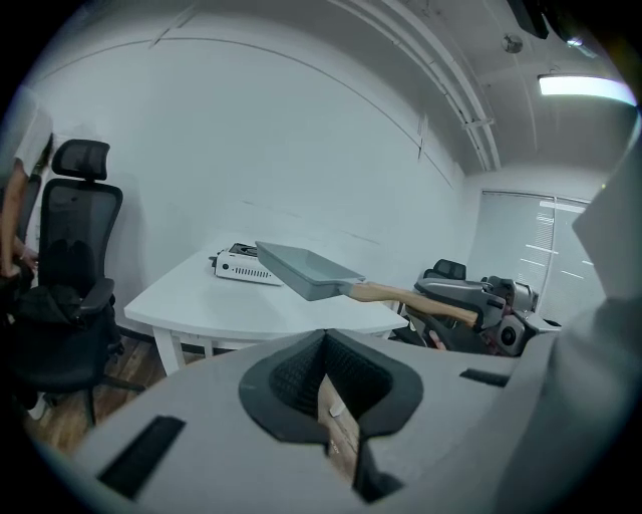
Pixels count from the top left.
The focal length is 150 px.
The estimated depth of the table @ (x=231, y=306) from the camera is 37.8 centimetres.
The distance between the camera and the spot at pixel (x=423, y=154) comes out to 122.0 centimetres.
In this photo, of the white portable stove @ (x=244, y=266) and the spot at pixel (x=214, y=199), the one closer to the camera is the white portable stove @ (x=244, y=266).
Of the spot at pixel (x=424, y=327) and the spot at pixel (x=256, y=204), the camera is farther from the spot at pixel (x=256, y=204).
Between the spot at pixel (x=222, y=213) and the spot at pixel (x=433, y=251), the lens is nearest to the spot at pixel (x=222, y=213).
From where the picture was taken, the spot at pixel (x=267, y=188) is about 78.7 centimetres away.
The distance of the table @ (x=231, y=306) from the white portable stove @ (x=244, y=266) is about 18.1 centimetres.
